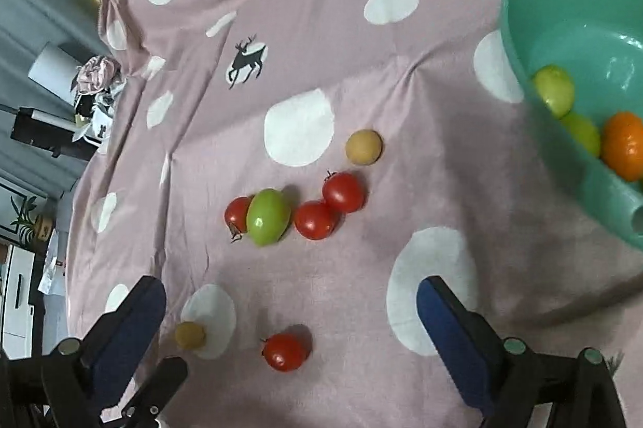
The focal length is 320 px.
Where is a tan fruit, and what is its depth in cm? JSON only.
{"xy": [363, 147], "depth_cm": 22.8}
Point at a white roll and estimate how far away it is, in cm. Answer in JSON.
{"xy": [52, 63], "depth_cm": 85.8}
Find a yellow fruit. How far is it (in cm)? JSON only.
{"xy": [190, 334], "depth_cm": 25.0}
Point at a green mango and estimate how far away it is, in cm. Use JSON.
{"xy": [268, 216], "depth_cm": 24.0}
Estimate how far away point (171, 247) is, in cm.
30.7
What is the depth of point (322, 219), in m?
0.222
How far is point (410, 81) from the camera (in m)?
0.216
